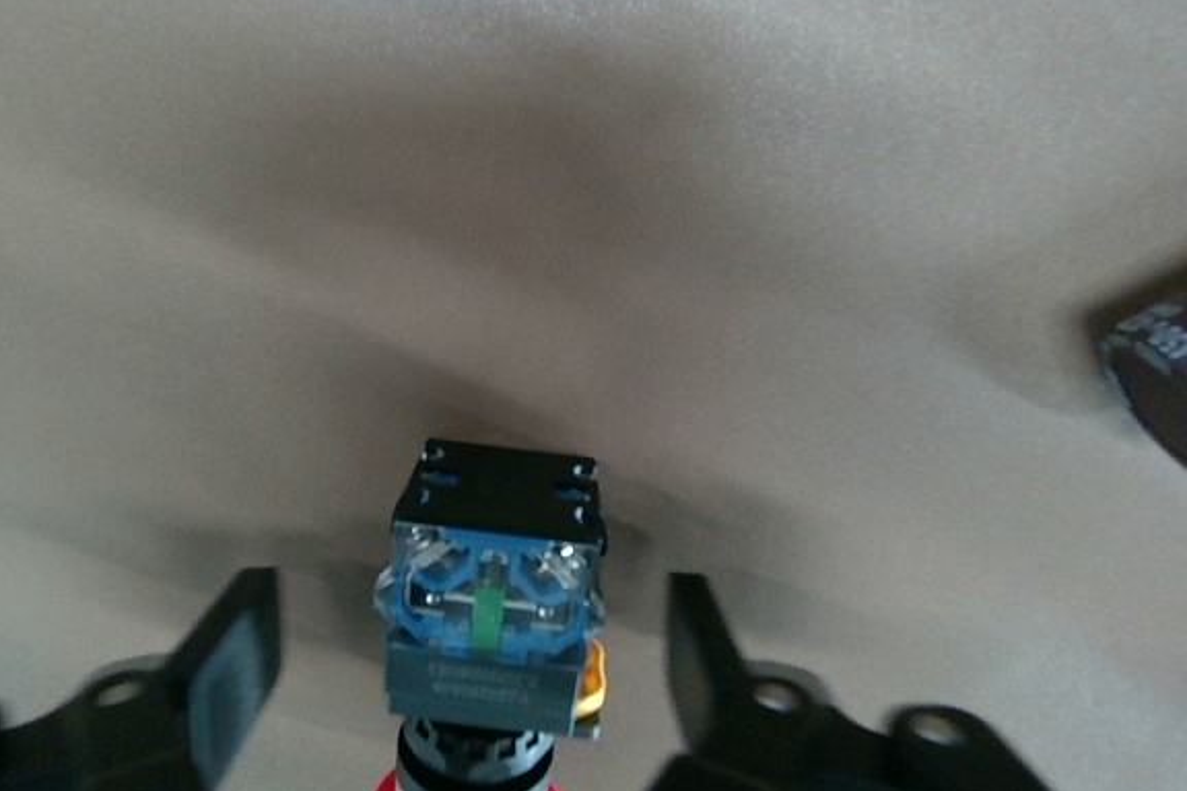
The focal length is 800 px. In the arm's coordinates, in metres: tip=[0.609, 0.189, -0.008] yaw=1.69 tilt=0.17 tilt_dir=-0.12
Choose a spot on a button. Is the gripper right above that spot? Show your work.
Button: at (487, 608)
Where the gripper would land: (480, 602)
Gap right in the image ≈ 0.006 m
Gap up in the image ≈ 0.022 m
Image right, in the arm's axes = (cos(yaw), sin(yaw)) = (cos(1.69), sin(1.69)) = (-0.119, 0.993)
Image up, in the arm's axes = (-sin(yaw), cos(yaw)) = (-0.993, -0.119)
Move = gap right * image right + gap up * image up = 0.006 * (-0.119, 0.993) + 0.022 * (-0.993, -0.119) = (-0.023, 0.003) m
Goal = tip + move = (0.609, 0.189) + (-0.023, 0.003) = (0.586, 0.192) m
Length of the move = sqrt((-0.023)^2 + 0.003^2) = 0.023 m
Lined up (within 0.02 m)? 0.023 >= 0.02, so no
